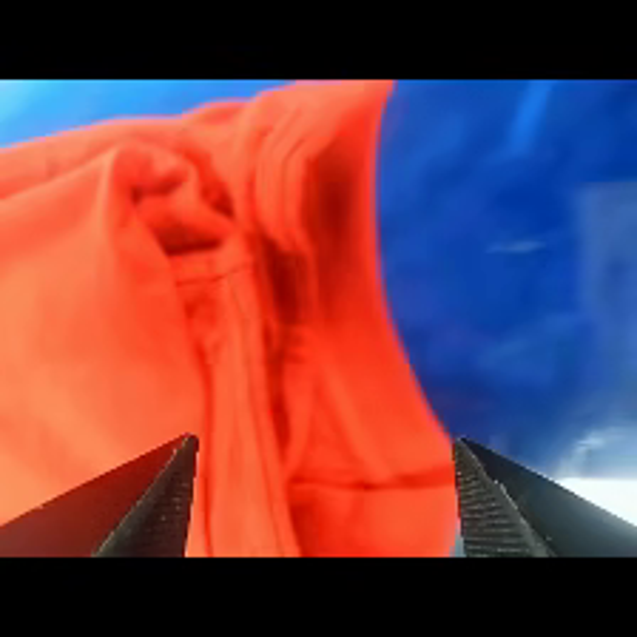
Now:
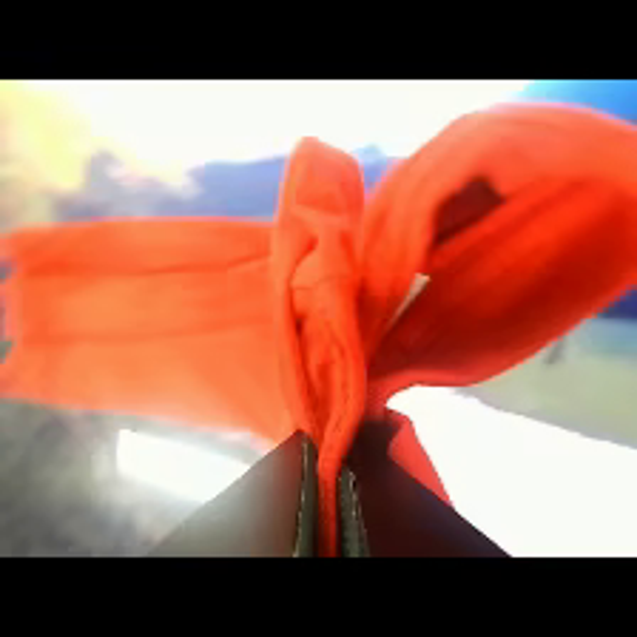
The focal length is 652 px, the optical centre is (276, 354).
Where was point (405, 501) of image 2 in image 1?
on the gripper
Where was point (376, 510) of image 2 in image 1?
on the gripper
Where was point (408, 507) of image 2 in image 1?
on the gripper
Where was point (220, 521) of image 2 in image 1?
on the gripper
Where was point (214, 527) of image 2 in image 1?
on the gripper
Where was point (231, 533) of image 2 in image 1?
on the gripper
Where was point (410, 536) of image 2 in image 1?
on the gripper
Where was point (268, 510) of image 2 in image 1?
on the gripper
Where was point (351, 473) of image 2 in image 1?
on the gripper
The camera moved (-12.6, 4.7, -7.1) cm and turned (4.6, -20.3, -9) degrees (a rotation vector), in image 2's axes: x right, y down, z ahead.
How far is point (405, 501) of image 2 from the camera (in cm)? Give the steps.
Same point in image 1: it moves with the camera, so can't triangulate
Depth ~ 12.1 cm
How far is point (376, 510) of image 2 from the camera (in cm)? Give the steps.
Same point in image 1: it moves with the camera, so can't triangulate
Depth ~ 11.9 cm
